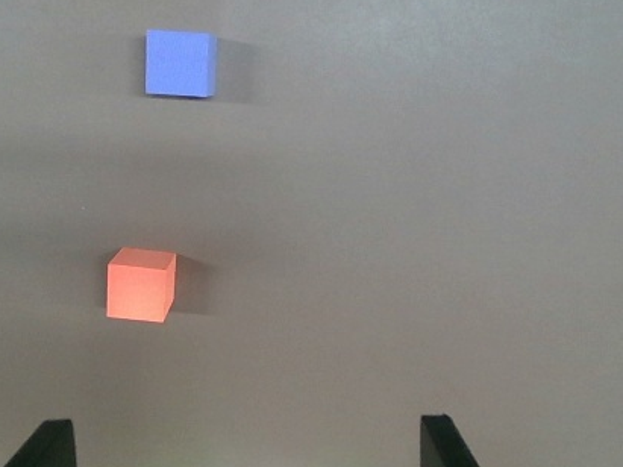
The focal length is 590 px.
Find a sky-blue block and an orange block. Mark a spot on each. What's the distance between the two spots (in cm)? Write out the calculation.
Sky-blue block: pixel (181, 58), depth ~ 56.2 cm
Orange block: pixel (140, 272), depth ~ 61.5 cm
Gap across the image ~ 21.7 cm
Depth gap = 61.5 - 56.2 = 5.3 cm
Total distance = sqrt(gap across the image**2 + depth gap**2) = sqrt(21.7**2 + 5.3**2) = 22.3 cm
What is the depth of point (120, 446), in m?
0.74
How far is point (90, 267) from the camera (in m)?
0.68
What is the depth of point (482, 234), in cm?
65.6
